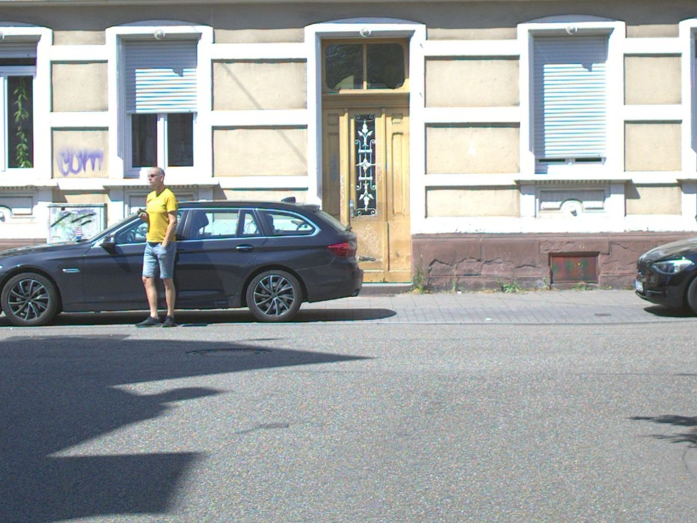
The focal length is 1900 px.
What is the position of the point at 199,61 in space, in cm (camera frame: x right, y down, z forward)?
(-219, -292, 2797)

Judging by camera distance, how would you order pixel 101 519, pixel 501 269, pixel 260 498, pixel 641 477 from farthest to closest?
pixel 501 269 → pixel 641 477 → pixel 260 498 → pixel 101 519

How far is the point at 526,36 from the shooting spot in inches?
1091

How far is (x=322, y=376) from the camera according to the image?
15539 mm

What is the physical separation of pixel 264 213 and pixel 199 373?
7.62 m

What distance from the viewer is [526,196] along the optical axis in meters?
27.8

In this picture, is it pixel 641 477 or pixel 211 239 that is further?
pixel 211 239

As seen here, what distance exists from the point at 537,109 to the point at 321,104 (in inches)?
124

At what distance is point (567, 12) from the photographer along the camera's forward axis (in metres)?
27.7

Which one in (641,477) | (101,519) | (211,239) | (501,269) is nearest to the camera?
(101,519)

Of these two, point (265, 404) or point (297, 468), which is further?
point (265, 404)

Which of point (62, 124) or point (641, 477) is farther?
point (62, 124)

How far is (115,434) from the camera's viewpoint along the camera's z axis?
1225 centimetres

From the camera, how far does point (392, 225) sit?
92.2ft

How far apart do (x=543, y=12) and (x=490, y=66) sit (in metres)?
1.10

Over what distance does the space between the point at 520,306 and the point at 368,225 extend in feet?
12.1

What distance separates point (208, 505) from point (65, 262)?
545 inches

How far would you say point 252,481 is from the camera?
33.6ft

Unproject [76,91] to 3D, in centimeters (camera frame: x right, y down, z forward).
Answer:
(-398, -247, 2777)

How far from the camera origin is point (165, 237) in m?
22.5

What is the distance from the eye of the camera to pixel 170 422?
42.1 feet

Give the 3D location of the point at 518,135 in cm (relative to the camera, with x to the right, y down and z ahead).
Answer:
(247, -183, 2777)

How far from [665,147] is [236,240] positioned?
25.4 feet
